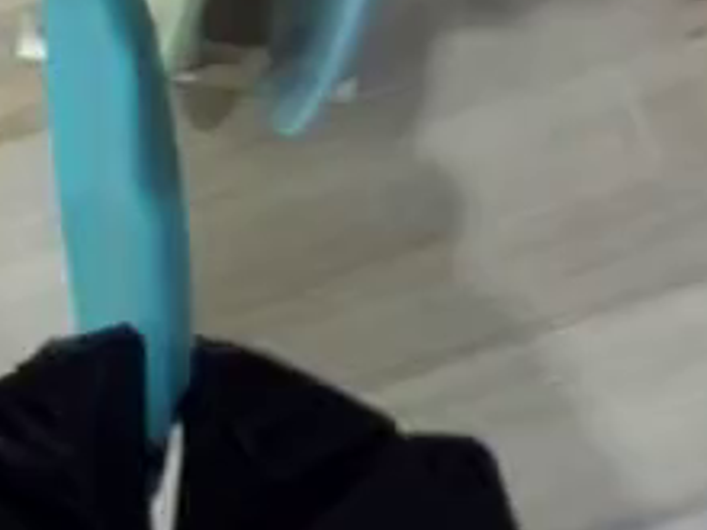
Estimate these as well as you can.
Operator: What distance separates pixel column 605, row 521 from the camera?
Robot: 48.9 cm.
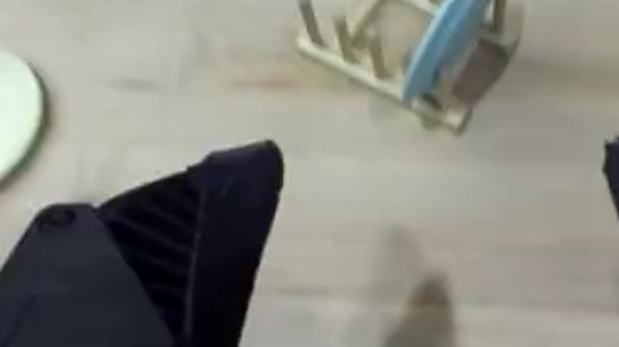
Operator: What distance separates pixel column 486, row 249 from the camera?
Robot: 42.4 cm.
